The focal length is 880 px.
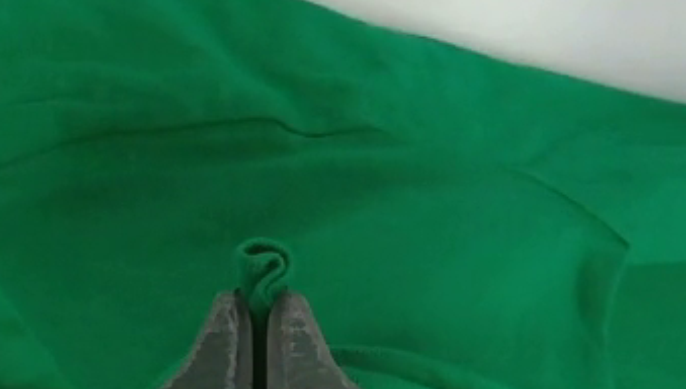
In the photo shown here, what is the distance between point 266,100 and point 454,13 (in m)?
0.09

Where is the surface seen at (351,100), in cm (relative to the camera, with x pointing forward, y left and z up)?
(32.9, -0.2, 3.5)

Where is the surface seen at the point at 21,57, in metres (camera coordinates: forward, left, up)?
(0.280, 0.106, 0.045)

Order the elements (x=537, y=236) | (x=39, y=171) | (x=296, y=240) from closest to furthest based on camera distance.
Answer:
(x=39, y=171), (x=296, y=240), (x=537, y=236)

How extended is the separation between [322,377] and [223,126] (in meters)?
0.21

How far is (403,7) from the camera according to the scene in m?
0.34

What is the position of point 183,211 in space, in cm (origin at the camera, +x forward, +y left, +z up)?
(30.5, 5.7, -0.6)

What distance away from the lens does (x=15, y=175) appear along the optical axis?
0.28m

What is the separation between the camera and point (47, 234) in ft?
0.95

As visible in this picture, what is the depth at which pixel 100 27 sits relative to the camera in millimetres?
289

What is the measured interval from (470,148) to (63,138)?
6.17 inches

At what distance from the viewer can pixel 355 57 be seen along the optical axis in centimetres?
33.2

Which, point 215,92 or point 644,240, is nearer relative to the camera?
point 215,92

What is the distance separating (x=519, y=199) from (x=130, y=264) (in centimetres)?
15.5

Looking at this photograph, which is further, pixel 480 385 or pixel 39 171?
pixel 480 385

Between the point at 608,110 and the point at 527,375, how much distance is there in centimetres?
11.8

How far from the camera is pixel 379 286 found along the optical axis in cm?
33.1

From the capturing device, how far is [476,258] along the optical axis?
346 mm

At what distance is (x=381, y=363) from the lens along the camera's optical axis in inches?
13.01

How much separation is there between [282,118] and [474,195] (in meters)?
0.08

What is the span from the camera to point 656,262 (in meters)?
0.41

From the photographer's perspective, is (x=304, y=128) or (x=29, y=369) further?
(x=304, y=128)

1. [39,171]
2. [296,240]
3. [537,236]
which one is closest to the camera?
[39,171]
